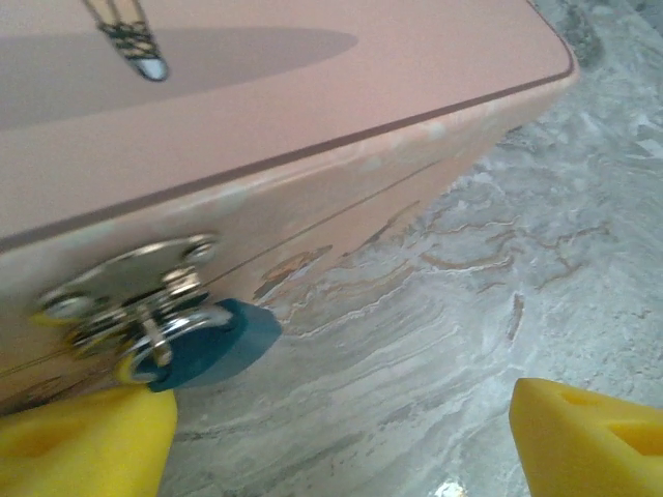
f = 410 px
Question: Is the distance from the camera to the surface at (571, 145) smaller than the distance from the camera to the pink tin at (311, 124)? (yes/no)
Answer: No

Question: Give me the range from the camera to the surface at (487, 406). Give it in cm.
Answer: 14.9 centimeters

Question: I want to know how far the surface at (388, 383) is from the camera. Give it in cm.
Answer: 13.9 centimeters

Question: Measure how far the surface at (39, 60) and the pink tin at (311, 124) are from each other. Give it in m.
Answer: 0.033 meters

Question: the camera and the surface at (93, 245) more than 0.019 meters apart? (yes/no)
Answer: Yes

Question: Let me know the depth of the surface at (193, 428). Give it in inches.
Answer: 4.4 inches

